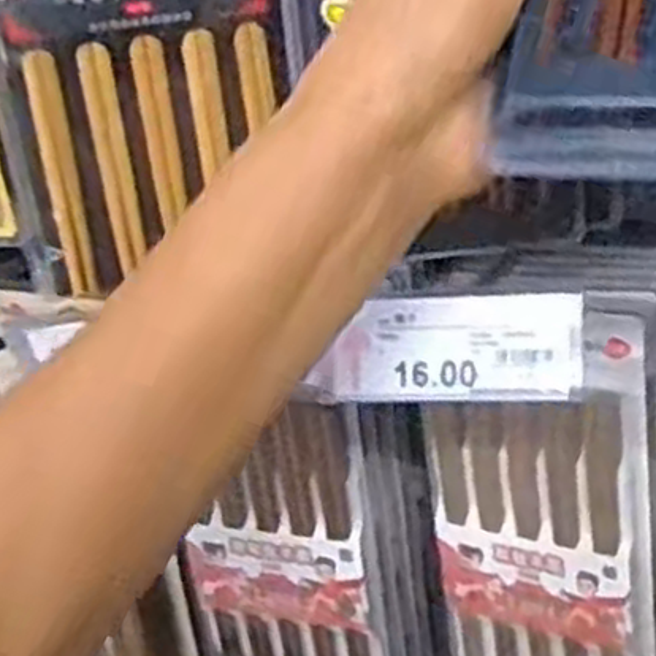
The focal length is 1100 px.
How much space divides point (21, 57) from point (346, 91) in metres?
0.225

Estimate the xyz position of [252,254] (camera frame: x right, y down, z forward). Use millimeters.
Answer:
(-21, -20, 311)

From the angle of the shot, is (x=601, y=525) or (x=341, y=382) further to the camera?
(x=601, y=525)

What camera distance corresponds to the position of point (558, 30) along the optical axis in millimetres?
299

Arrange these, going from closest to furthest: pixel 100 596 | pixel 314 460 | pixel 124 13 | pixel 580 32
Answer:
1. pixel 580 32
2. pixel 100 596
3. pixel 124 13
4. pixel 314 460

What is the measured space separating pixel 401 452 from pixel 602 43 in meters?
0.341

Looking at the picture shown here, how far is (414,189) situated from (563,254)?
191 mm

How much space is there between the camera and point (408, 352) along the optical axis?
16.28 inches

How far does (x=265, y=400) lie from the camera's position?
329 mm

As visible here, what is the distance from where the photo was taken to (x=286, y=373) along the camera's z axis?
329 mm

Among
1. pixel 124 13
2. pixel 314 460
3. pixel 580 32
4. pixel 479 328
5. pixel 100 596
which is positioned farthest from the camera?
pixel 314 460

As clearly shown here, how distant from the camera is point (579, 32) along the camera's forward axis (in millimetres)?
297

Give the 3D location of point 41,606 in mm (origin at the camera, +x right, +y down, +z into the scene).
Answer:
(-84, 82, 325)

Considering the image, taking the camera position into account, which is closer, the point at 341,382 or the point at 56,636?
the point at 56,636

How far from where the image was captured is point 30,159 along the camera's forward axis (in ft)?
1.667

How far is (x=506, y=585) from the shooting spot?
0.556m

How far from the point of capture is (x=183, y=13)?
49.0 centimetres

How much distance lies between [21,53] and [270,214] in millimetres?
221

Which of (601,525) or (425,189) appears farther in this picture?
(601,525)

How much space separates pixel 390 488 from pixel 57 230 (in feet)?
0.713

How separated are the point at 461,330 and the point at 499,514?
0.172 meters

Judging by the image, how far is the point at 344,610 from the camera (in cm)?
57.9

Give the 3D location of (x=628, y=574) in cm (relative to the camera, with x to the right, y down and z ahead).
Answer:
(14.3, 11.7, 51.2)
